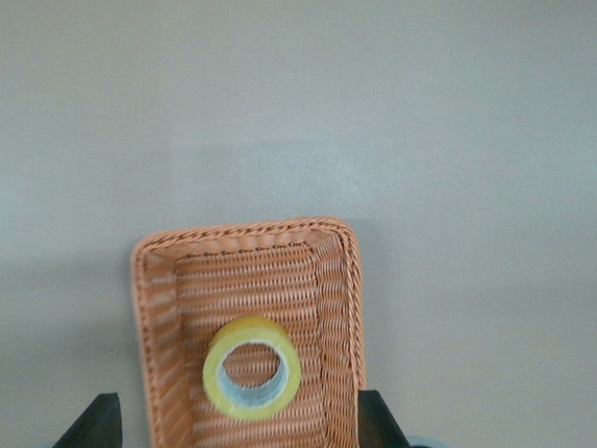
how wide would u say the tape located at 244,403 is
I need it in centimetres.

11.0 centimetres.

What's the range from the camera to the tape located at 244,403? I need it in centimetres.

47.2 centimetres.

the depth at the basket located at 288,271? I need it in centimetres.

49.5 centimetres.

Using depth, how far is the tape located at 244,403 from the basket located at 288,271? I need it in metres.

0.165 metres.

